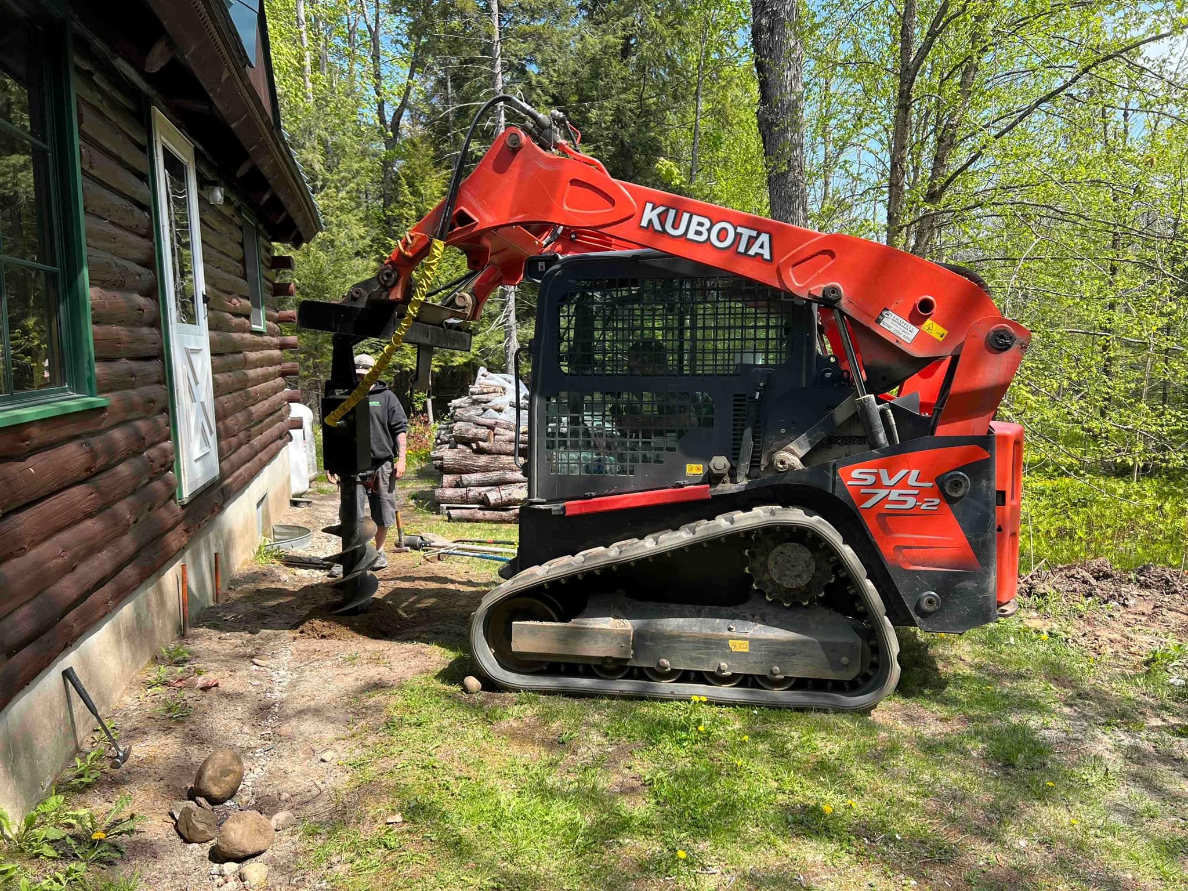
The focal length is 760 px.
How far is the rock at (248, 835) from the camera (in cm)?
286.3
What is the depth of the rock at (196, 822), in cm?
294.3
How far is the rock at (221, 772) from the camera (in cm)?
323.6
